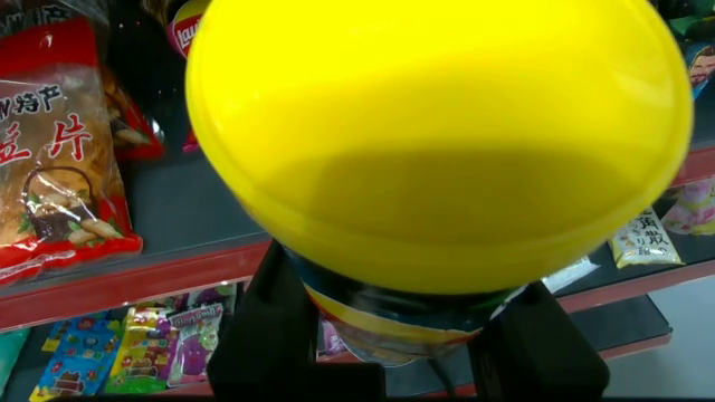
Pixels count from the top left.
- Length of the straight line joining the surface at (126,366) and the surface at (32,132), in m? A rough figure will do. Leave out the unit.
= 0.52
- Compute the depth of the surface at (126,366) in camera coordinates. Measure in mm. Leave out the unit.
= 703
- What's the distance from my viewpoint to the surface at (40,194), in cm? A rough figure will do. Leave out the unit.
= 36
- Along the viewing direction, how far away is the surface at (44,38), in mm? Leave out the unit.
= 406
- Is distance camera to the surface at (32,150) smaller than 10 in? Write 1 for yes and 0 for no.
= 0
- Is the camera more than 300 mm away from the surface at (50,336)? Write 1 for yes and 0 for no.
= 1
